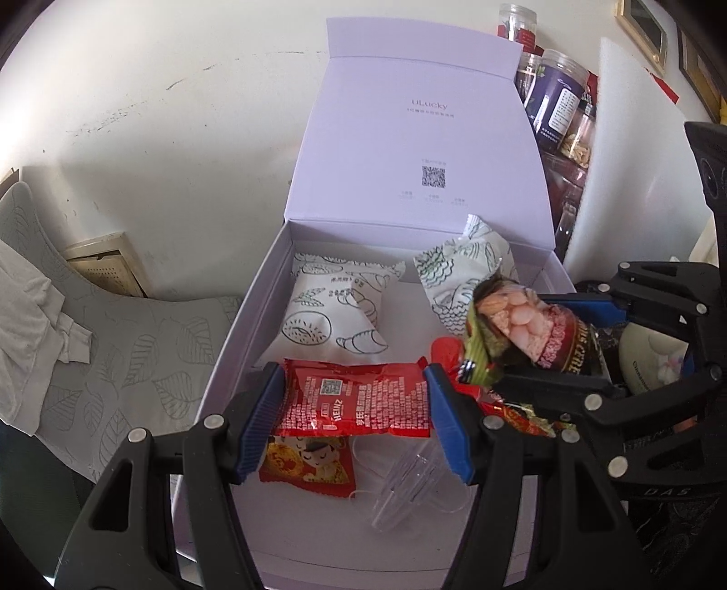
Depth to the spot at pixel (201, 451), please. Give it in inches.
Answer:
The depth is 2.3 inches.
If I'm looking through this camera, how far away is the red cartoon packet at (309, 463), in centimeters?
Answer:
I'd estimate 11.9 centimeters.
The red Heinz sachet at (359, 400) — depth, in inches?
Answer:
Depth: 4.4 inches.
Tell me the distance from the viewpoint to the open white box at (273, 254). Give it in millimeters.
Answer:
Somewhere near 179 millimeters.
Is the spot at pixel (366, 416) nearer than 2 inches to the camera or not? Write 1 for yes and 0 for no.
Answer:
0
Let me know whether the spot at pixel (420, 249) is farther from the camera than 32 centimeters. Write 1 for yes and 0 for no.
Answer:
0
